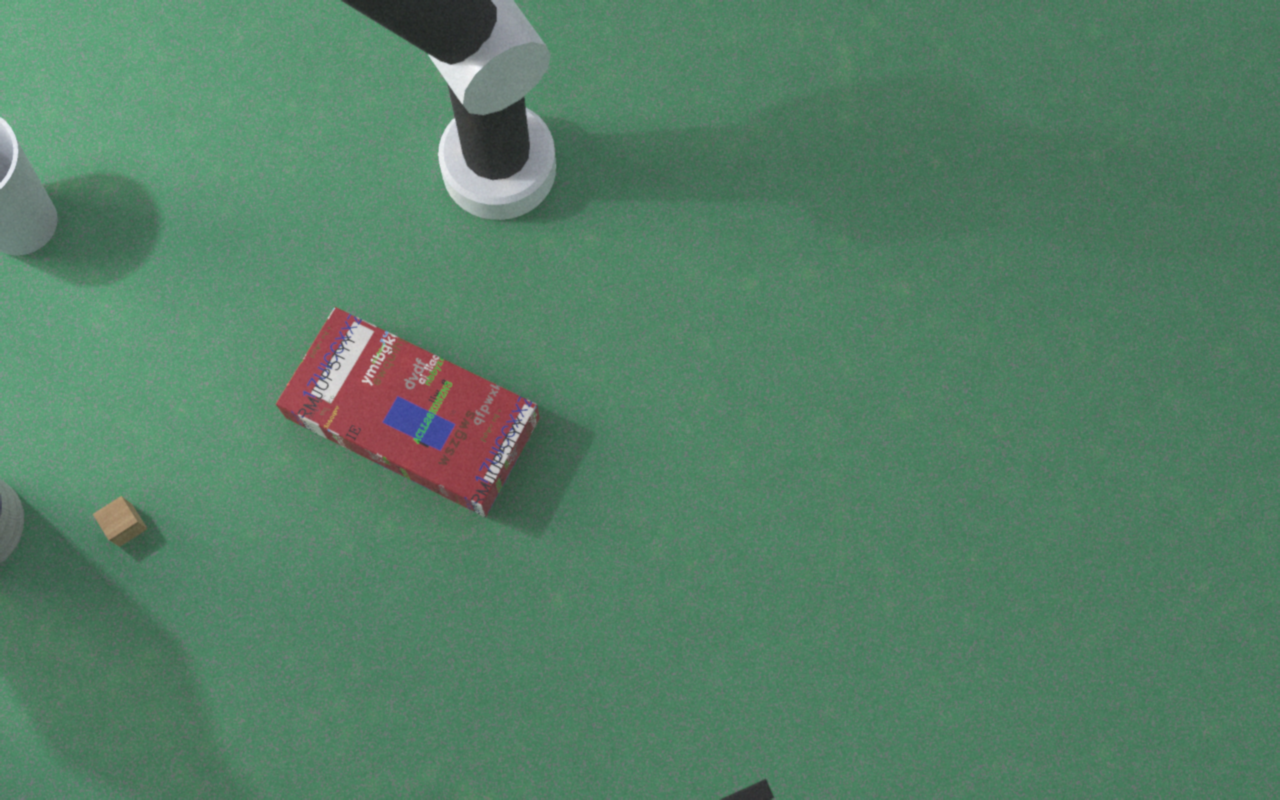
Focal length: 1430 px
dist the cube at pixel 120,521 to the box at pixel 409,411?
8.6 inches.
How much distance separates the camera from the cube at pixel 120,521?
40.2 inches.
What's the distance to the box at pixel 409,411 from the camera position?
40.8 inches.
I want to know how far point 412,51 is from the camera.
46.1 inches.
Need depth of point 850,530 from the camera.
41.4 inches.
